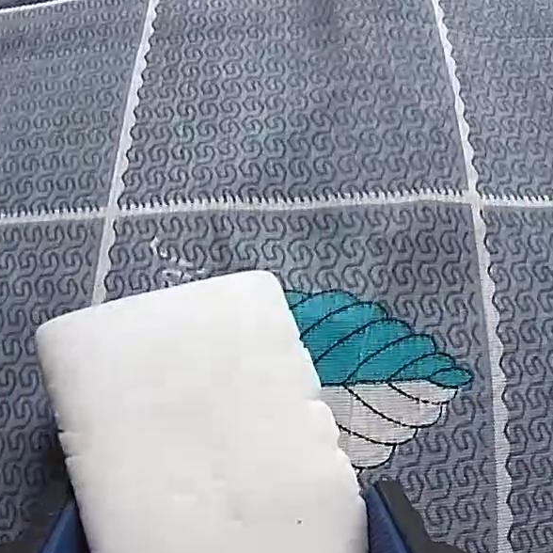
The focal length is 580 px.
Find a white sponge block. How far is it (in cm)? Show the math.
Pixel: (214, 482)
Edge pixels: (90, 548), (353, 472)
Size in pixels = √((353 − 90)² + (548 − 472)²) = 274 px
Physical size ≈ 5.6 cm
Depth = focal length × physical size ÷ size in pixels = 580 × 5.6 ÷ 274 = 11.9 cm
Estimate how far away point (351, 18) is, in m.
0.183
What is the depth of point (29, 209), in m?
0.167
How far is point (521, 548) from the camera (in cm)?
12.1
